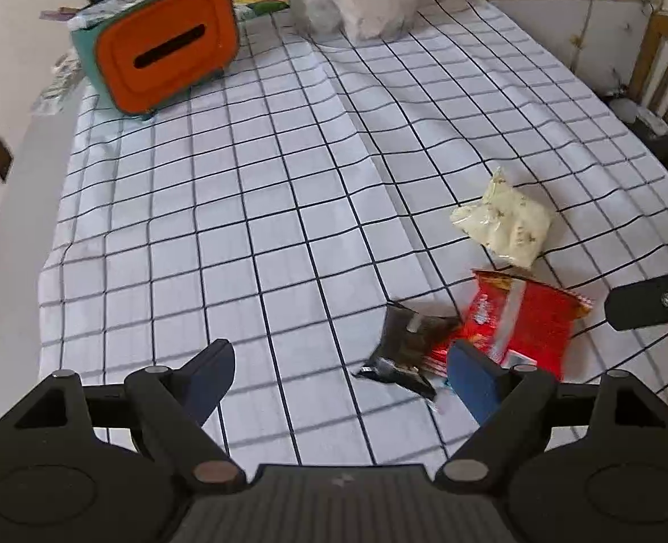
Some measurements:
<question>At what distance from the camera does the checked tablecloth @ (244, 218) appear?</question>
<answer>375 mm</answer>
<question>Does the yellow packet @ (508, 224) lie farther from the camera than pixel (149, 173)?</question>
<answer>no</answer>
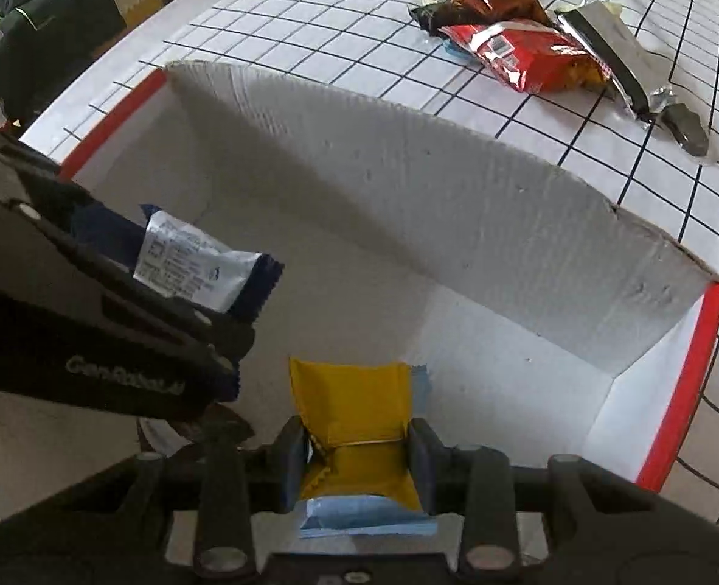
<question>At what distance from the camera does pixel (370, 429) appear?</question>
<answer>132 mm</answer>
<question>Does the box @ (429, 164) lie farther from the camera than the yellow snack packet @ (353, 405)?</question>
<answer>yes</answer>
